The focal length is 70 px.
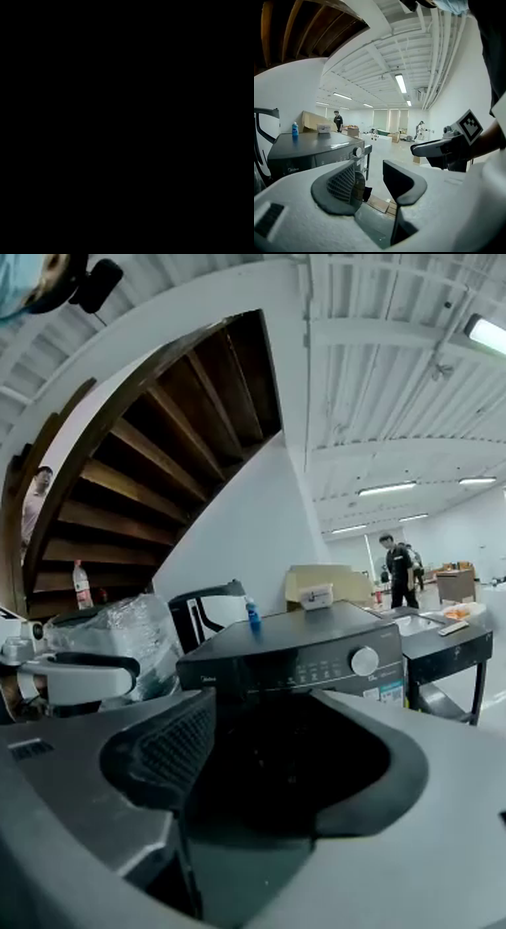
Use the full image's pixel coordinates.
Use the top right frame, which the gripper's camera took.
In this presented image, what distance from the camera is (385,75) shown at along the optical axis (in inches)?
77.50

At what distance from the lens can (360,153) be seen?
1.646 ft

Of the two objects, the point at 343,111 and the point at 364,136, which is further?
the point at 343,111

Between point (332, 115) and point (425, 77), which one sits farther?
point (332, 115)

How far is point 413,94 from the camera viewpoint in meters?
3.673

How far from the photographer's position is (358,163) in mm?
512

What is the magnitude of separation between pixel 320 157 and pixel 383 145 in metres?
3.246

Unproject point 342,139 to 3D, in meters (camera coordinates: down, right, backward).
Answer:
(0.107, -0.284, -0.524)

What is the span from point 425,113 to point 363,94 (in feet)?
13.672

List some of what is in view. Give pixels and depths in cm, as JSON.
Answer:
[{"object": "machine", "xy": [311, 147], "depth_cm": 27.8}]

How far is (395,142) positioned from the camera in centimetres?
511.1

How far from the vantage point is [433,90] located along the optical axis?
7.598 feet

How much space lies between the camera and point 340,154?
1.199 feet

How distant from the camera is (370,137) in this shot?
3.703m

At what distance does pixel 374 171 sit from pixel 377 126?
11.393 ft

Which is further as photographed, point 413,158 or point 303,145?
point 413,158

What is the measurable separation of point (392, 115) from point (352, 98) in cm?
293.1

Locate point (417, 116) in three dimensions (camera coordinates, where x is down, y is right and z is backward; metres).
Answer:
(-0.603, 2.526, -4.836)
